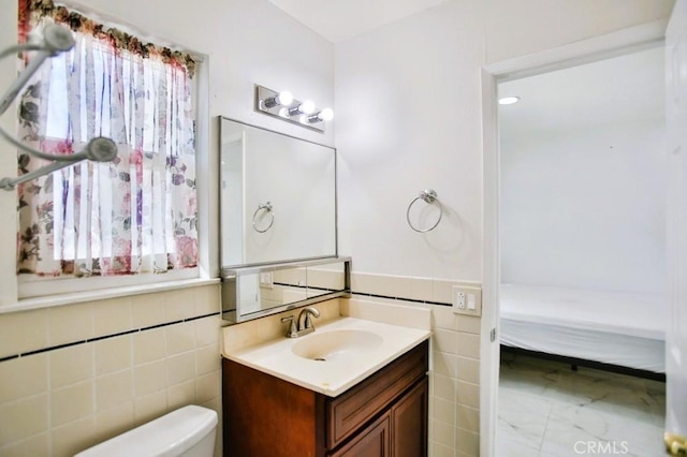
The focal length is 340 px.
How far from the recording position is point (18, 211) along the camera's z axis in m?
1.03

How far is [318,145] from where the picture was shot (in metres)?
2.07

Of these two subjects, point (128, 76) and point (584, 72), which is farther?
point (584, 72)

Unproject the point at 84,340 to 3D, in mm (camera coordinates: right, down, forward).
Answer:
(-842, 364, 1116)

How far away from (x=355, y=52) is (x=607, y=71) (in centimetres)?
179

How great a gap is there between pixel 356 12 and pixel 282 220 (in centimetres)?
118

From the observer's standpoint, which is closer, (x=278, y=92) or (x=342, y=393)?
(x=342, y=393)

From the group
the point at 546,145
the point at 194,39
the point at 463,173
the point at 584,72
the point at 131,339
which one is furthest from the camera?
the point at 546,145

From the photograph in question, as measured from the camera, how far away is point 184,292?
1374 millimetres

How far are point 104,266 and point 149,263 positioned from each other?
0.15 metres

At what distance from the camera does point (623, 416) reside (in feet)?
8.30

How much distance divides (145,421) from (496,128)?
6.33 feet

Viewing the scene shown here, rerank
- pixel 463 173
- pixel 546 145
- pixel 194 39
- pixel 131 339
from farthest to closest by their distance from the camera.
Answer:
pixel 546 145
pixel 463 173
pixel 194 39
pixel 131 339

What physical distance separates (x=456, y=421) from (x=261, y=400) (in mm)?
997

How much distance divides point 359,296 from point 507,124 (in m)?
2.94

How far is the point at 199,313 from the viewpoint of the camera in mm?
1421

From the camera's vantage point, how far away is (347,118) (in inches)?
83.2

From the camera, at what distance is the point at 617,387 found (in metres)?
2.96

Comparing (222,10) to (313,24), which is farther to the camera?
(313,24)

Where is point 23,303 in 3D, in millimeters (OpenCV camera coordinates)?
(-937, 218, 1005)

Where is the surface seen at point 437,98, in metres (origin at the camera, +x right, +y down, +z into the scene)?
(0.49, -0.68, 1.79)

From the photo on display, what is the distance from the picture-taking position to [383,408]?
1.48m

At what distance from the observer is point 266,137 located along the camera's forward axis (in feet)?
5.81
